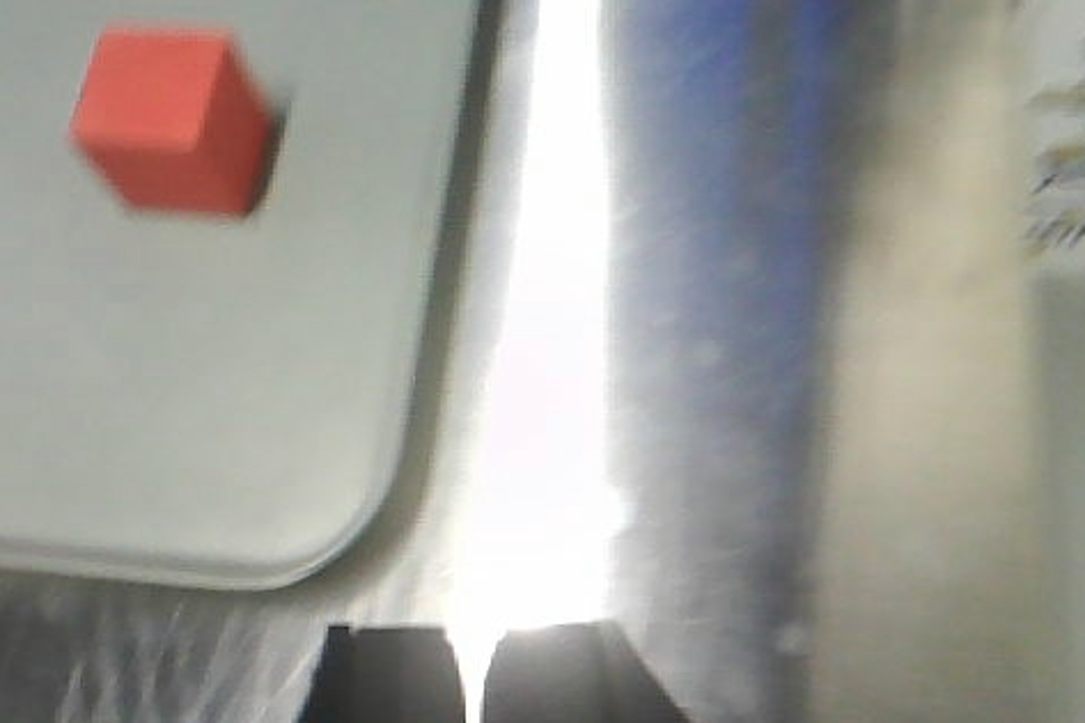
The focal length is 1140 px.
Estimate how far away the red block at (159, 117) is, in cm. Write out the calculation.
Physical span ≈ 5.1 cm
Edge pixels: (77, 112), (271, 126)
Span in pixels = √((271 - 77)² + (126 - 112)²) = 195 px
Depth = focal length × physical span / span in pixels = 1140 × 5.1 / 195 = 29.8 cm
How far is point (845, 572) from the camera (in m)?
0.25
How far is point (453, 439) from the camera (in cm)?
27.5
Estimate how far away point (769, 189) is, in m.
0.29
